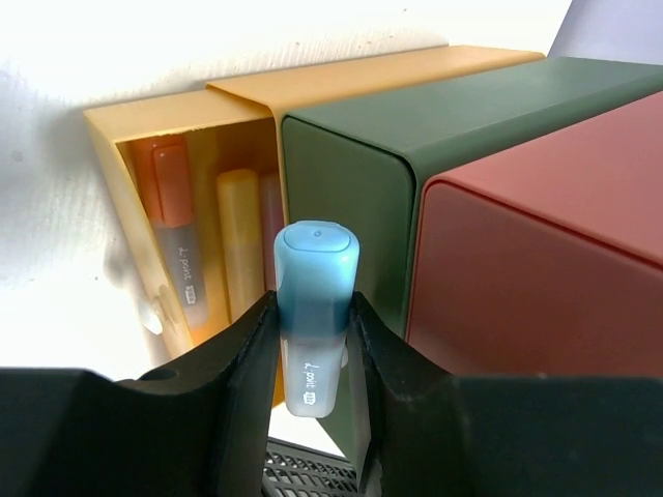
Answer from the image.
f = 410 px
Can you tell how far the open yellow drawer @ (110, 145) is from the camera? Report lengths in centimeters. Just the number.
13.9
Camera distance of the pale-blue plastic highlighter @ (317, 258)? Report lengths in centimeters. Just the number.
12.0
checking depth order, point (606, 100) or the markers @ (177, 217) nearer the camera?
point (606, 100)
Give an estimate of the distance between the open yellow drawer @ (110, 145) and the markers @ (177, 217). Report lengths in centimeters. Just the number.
6.8
